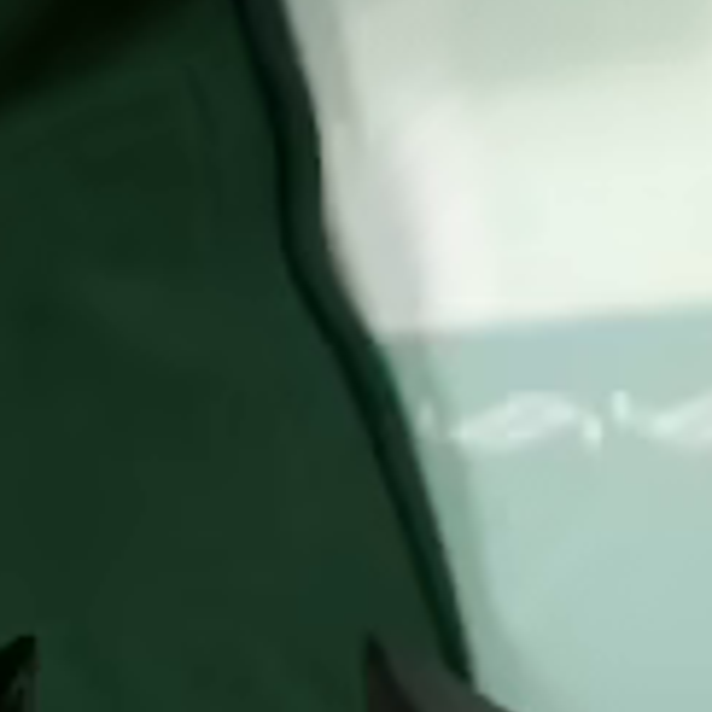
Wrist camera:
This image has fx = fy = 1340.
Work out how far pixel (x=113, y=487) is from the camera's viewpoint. around 11.6 in
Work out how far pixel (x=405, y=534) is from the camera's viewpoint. around 10.3 in
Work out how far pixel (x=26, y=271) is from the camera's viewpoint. around 11.3 in
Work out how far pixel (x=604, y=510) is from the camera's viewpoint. around 9.6 in
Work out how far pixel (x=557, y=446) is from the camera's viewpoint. around 9.6 in
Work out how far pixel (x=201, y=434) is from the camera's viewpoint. around 10.9 in
